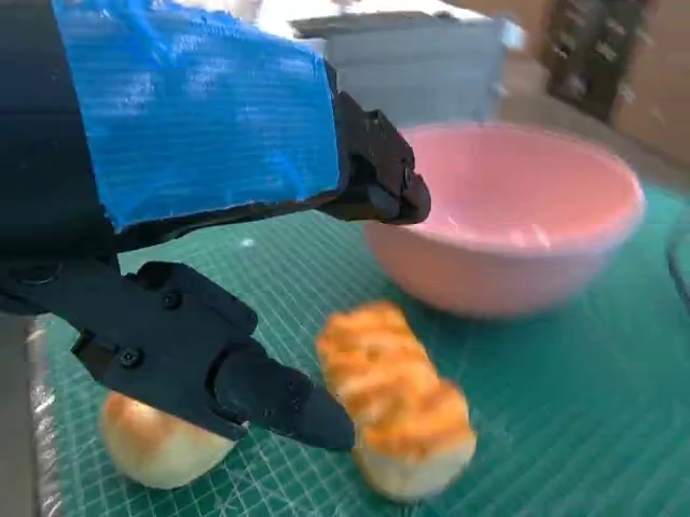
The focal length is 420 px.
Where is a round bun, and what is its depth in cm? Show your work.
Pixel: (163, 453)
Endpoints: (100, 426), (207, 470)
Apparent size = sqrt((207 - 100)^2 + (470 - 426)^2) = 116 px
Real size: about 5.7 cm
Depth = focal length * real size / apparent size = 420 * 5.7 / 116 = 20.6 cm
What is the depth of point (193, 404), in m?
0.09
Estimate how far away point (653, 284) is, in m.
0.35
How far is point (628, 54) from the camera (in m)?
2.35
